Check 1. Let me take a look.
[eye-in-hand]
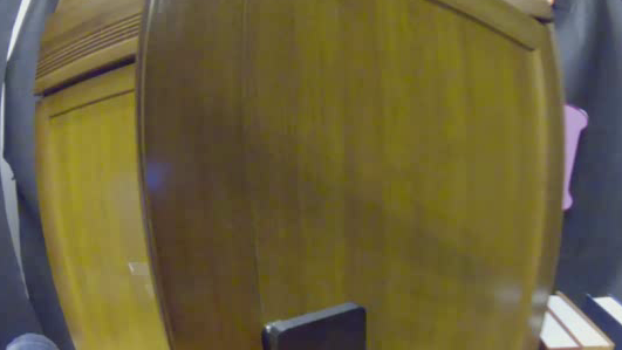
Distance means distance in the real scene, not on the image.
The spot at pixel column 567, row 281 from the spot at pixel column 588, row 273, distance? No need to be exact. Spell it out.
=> Seventy millimetres
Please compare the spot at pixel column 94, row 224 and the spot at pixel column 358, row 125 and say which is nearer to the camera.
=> The spot at pixel column 358, row 125
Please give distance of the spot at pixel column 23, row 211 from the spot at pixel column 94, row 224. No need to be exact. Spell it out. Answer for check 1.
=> Seven hundred eighty-five millimetres
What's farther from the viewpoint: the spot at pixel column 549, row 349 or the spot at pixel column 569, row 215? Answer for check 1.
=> The spot at pixel column 569, row 215
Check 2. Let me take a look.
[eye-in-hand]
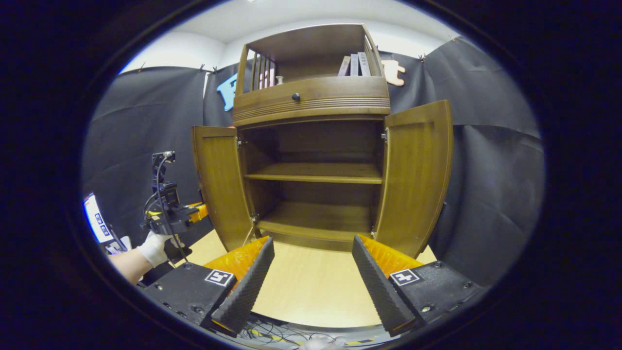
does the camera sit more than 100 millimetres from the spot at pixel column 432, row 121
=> Yes
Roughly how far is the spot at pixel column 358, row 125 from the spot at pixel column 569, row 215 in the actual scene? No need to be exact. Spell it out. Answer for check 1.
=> Eight hundred eighty-six millimetres
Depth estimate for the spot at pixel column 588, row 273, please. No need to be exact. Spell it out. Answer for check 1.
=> Seven hundred fifty-six millimetres
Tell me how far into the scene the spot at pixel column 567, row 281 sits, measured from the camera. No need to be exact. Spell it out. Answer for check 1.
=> Seven hundred seventy-one millimetres
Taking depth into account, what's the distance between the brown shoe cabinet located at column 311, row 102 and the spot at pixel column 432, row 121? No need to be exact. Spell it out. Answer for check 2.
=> Three hundred seventy-six millimetres
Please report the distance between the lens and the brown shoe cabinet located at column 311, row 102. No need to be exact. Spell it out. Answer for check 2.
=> Four hundred forty-one millimetres
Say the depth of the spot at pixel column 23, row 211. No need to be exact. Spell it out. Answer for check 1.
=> Eight hundred seventy-one millimetres
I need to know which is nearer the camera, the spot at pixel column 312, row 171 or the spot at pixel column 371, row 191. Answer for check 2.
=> The spot at pixel column 312, row 171
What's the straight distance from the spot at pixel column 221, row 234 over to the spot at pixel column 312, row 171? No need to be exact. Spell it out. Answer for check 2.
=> Four hundred sixty-six millimetres
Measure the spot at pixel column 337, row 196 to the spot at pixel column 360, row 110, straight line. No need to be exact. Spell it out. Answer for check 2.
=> Six hundred twenty-three millimetres
